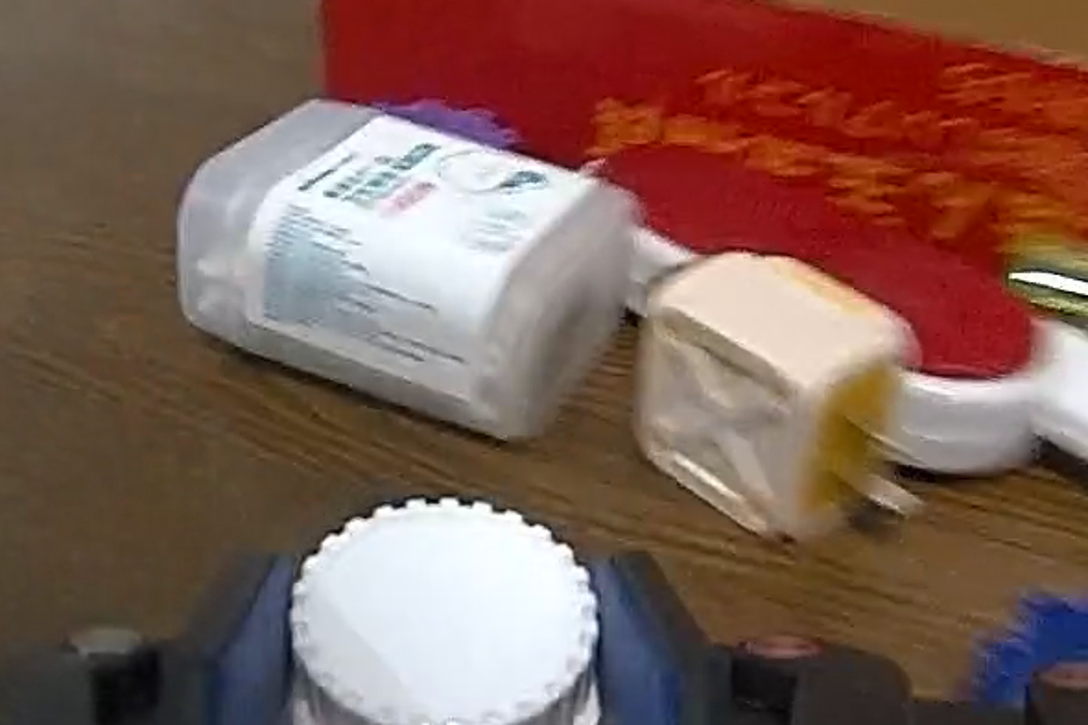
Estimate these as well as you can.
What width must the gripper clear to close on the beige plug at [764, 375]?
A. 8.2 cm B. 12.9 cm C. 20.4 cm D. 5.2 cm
D

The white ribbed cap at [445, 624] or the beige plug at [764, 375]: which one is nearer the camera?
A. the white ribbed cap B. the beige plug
A

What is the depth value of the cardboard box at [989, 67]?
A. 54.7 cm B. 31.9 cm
B

